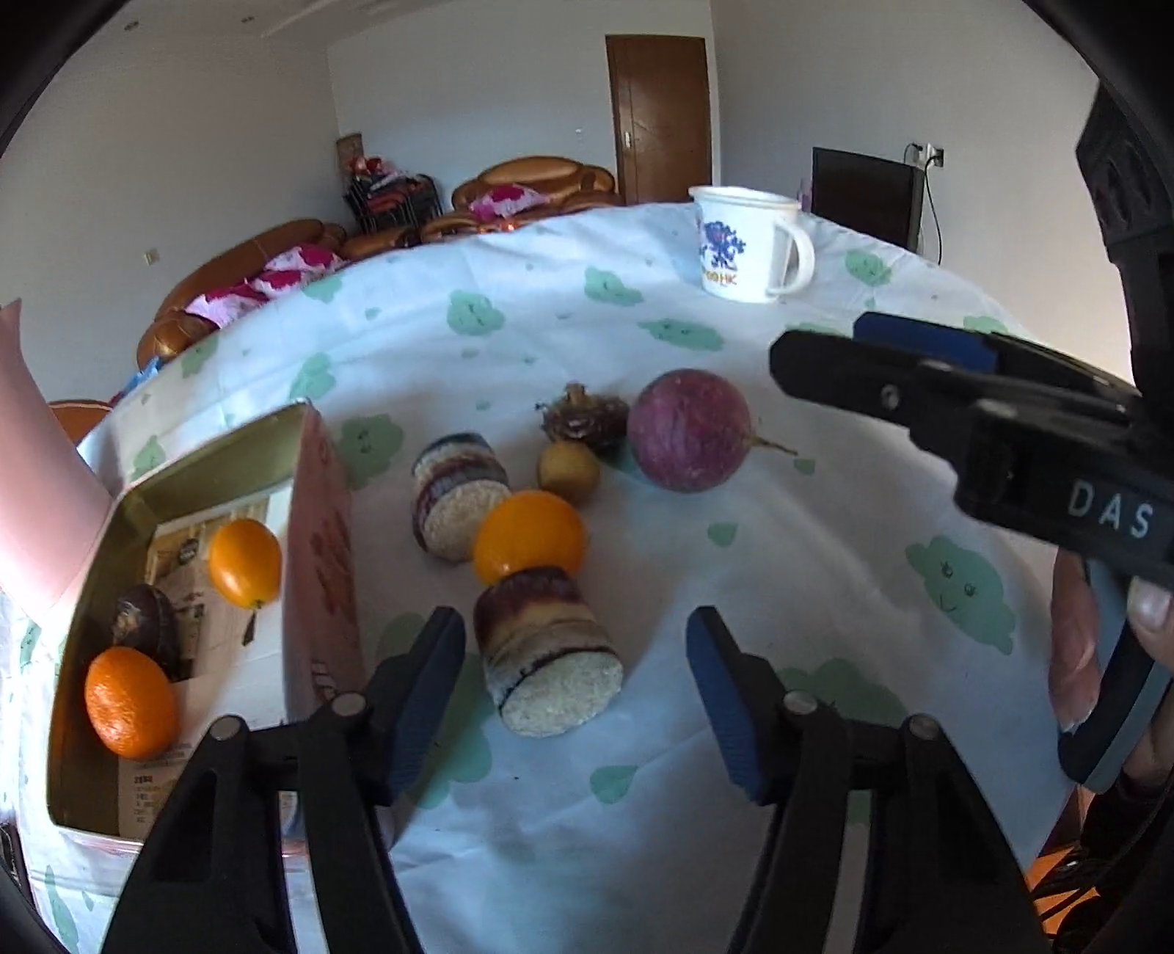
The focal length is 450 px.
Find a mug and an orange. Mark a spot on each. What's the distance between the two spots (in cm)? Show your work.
Mug: at (752, 230), depth: about 29.0 cm
Orange: at (532, 528), depth: about 14.1 cm
Gap across the image: about 27.4 cm
Depth gap = 29.0 - 14.1 = 14.9 cm
Distance = sqrt(gap across the image^2 + depth gap^2) = sqrt(27.4^2 + 14.9^2) = 31.2 cm
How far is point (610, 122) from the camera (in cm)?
290.3
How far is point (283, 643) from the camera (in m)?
0.094
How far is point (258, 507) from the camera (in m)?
0.205
